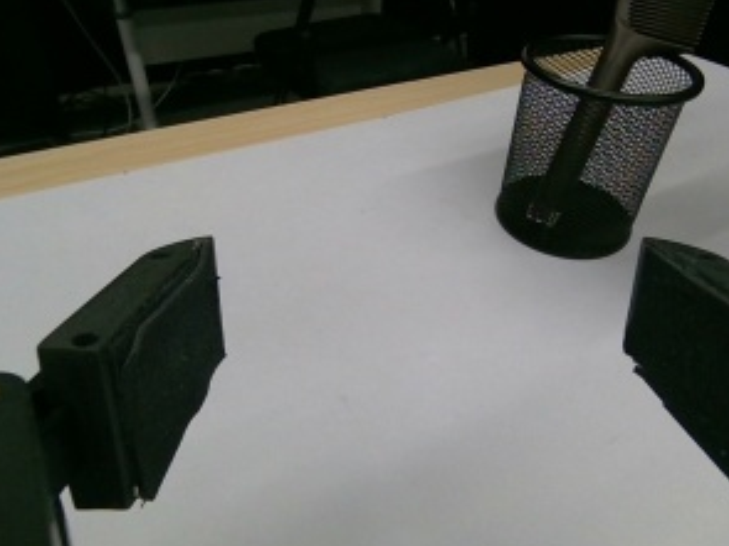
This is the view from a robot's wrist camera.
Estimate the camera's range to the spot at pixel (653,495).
About 19.8 centimetres from the camera.

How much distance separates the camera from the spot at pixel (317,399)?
Around 23.0 centimetres.

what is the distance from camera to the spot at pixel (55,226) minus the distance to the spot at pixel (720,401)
Roughly 24.0 centimetres farther from the camera.

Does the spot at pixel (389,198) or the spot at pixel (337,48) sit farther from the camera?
Farther: the spot at pixel (337,48)

